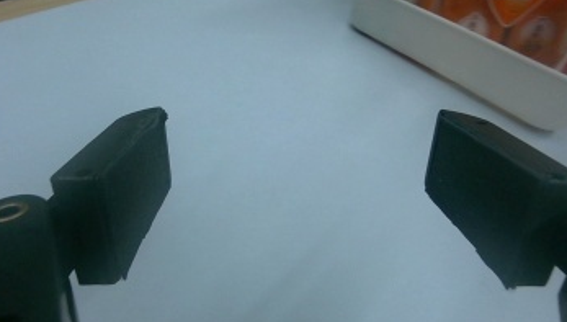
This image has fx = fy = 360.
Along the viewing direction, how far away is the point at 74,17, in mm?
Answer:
That's 311 mm.
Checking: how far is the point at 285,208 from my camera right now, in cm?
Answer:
The point at 285,208 sits about 20.9 cm away.
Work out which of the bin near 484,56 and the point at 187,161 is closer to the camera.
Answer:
The nearer one is the point at 187,161.
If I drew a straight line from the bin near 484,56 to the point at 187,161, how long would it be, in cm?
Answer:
Best guess: 24.2 cm.
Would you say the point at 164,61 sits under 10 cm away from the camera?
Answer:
No
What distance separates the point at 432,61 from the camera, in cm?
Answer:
Depth: 31.8 cm.
